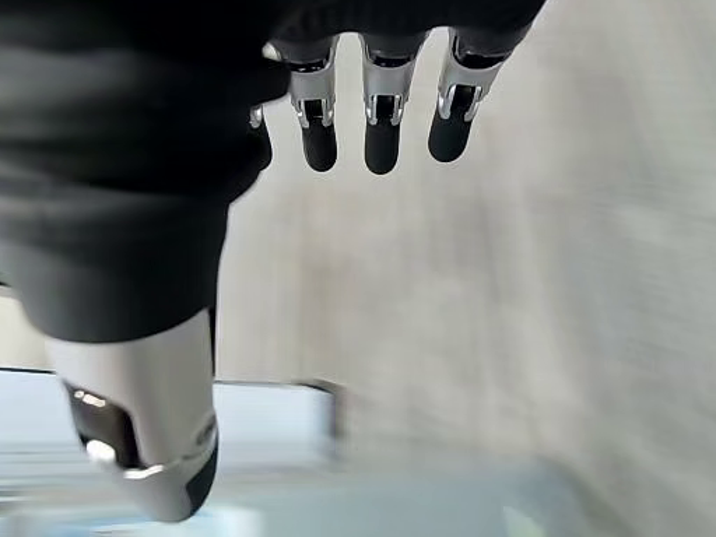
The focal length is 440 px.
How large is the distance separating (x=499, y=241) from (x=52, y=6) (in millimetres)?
844

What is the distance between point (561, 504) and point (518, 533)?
99 millimetres

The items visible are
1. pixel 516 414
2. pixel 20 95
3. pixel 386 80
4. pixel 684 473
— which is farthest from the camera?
pixel 516 414

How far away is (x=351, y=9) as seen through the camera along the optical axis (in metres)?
0.080

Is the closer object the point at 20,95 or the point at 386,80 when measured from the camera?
the point at 20,95

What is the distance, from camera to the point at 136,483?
8.1 cm

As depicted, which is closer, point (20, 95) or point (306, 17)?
point (20, 95)

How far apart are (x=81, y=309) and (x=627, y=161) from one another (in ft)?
2.607

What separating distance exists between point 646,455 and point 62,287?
0.701 meters

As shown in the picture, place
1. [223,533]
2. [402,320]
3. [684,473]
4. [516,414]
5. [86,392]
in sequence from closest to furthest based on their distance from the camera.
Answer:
[86,392] → [223,533] → [684,473] → [516,414] → [402,320]

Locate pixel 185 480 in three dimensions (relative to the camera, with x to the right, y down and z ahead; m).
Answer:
(-0.035, 0.042, 0.087)

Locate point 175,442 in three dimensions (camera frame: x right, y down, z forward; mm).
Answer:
(-34, 33, 82)

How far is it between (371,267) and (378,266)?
0.025 metres

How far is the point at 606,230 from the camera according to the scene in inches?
27.35

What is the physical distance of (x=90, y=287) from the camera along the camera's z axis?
0.209ft

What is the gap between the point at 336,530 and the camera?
37.4 centimetres

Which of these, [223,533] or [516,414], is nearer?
[223,533]

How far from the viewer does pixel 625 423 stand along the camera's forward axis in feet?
2.000

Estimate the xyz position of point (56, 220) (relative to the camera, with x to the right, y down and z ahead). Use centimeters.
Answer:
(-4.0, -0.6, 5.7)

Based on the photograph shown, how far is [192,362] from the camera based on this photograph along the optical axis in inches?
3.18

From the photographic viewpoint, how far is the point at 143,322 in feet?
0.228

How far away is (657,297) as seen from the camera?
621 mm
